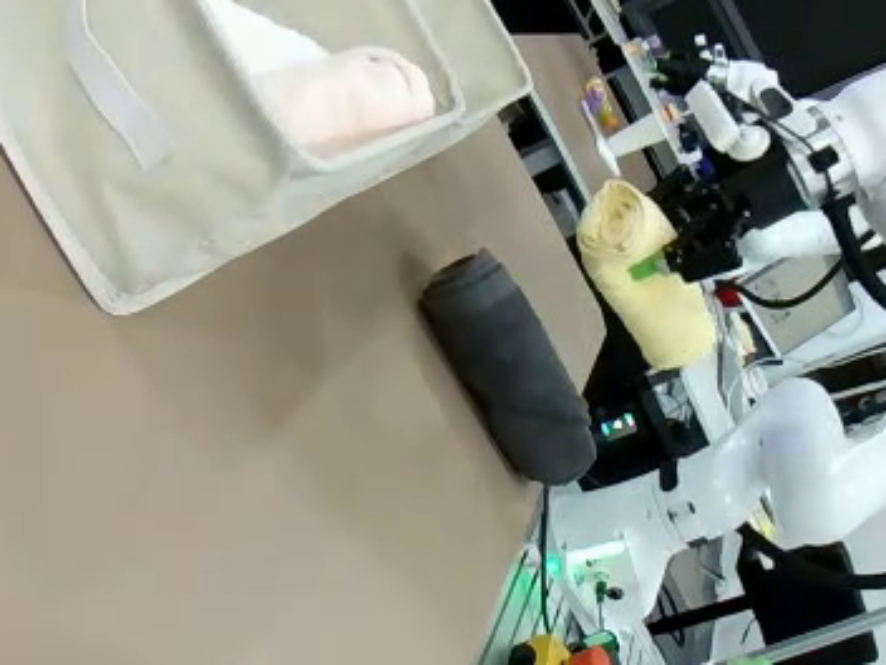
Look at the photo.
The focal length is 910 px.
### Jaw opening for the grey towel?
(a) 0.080 metres
(b) 0.145 metres
a

### Given the basket and the grey towel, return the one farther from the camera.
(a) the basket
(b) the grey towel
b

### Roughly how long would you say the grey towel is?
(a) 0.067 metres
(b) 0.118 metres
(c) 0.209 metres
c

### Kindly provide the distance between the basket at (106, 81) and the grey towel at (512, 363).
(a) 0.747 metres
(b) 0.422 metres
b

